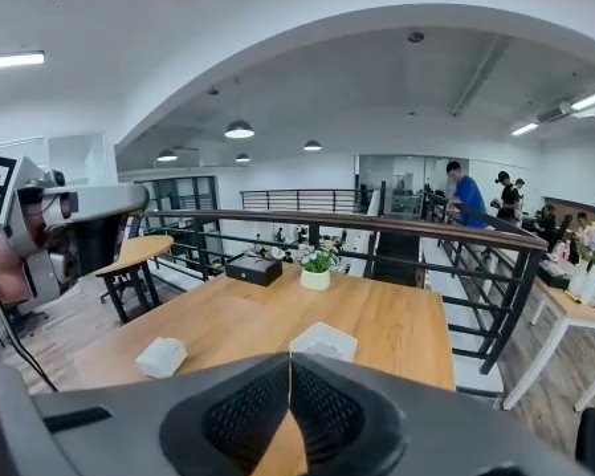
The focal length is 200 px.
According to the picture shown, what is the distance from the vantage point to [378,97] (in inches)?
168.42

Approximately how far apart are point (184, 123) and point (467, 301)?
6.886 m

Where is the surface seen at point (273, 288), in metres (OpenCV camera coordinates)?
(-0.102, 0.213, 0.827)

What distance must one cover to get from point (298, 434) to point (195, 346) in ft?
1.238

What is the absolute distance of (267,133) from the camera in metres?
6.502

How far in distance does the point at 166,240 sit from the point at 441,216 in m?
4.465

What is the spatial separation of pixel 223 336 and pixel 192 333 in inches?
4.16

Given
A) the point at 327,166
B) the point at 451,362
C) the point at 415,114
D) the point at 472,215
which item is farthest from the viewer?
the point at 327,166

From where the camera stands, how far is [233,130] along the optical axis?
3194 millimetres

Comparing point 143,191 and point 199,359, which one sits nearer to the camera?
point 143,191

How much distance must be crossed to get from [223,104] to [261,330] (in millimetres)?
5645

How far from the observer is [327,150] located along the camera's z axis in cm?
609.7

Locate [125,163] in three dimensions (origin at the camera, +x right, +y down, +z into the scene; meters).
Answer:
(-4.573, -2.097, 4.260)

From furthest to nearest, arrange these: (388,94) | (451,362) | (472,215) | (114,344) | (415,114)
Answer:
1. (415,114)
2. (388,94)
3. (472,215)
4. (114,344)
5. (451,362)

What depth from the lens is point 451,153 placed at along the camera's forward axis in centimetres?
458.8

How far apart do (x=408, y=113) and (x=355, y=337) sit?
20.064 ft

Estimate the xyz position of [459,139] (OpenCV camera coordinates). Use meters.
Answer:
(4.307, -2.718, 4.326)

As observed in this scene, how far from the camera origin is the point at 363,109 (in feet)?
16.544

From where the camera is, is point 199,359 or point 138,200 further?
point 199,359

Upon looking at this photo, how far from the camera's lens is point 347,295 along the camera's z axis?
760 millimetres

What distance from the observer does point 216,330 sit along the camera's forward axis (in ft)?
1.853

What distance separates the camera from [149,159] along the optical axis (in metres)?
4.734

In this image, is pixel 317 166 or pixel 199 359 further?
pixel 317 166
